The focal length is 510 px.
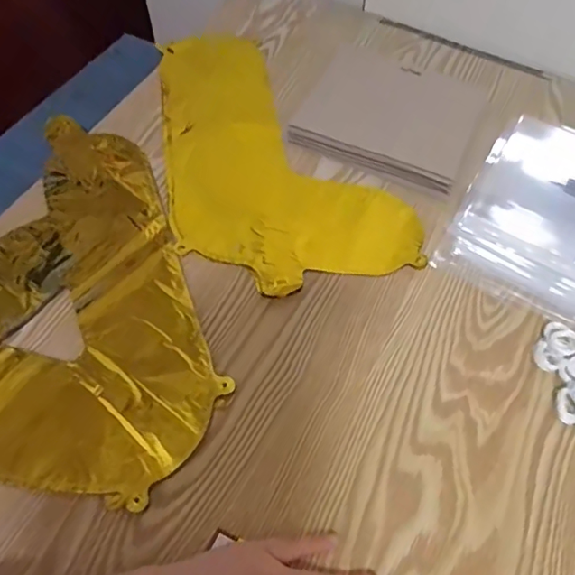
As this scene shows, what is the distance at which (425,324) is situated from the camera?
476 millimetres

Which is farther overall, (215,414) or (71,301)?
(71,301)

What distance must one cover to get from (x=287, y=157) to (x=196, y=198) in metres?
0.12

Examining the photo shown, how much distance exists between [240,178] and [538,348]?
346mm

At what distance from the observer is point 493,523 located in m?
0.39

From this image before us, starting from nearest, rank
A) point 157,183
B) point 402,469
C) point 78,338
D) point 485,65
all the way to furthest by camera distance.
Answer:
point 402,469, point 78,338, point 157,183, point 485,65

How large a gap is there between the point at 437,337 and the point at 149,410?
0.852ft

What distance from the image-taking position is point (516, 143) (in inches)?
23.18

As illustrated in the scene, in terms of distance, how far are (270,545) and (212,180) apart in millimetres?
363

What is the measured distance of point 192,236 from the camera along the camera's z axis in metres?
0.52

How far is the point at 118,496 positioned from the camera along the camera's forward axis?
0.39 meters

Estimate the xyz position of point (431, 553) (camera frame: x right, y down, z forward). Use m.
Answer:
(0.105, 0.194, 0.378)

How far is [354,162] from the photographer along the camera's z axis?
58.3 centimetres

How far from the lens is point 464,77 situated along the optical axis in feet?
2.21

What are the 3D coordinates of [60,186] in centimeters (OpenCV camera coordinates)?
(-24.0, -10.7, 54.2)

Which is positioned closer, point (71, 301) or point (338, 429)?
point (338, 429)

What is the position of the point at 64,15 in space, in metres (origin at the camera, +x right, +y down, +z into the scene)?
(-0.446, -0.543, 1.018)

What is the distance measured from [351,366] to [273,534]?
14.8cm

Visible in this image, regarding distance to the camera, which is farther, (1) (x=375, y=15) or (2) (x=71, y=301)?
(1) (x=375, y=15)

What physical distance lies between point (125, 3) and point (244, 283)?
0.91 metres

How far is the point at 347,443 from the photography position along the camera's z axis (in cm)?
41.6

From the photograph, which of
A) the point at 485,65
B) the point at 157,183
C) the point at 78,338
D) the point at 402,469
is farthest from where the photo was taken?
the point at 485,65

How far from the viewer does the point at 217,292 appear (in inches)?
19.21
